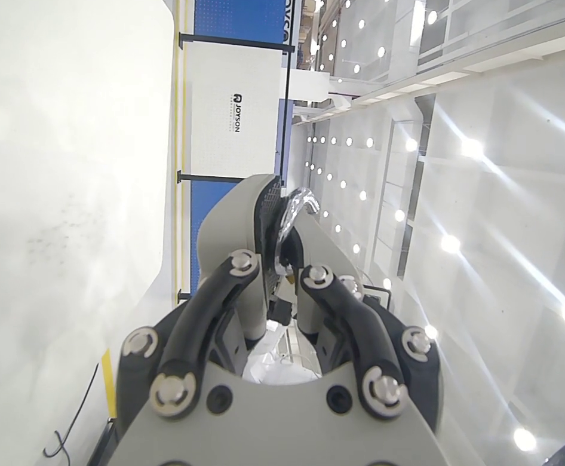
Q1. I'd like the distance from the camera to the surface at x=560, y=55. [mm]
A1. About 5552 millimeters

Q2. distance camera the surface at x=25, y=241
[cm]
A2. About 26 centimeters

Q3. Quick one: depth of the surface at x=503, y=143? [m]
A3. About 7.27 meters

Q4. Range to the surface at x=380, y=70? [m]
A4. About 9.88 meters

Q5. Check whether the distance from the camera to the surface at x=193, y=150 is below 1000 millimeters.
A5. No

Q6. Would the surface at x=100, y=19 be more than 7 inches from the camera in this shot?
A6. Yes

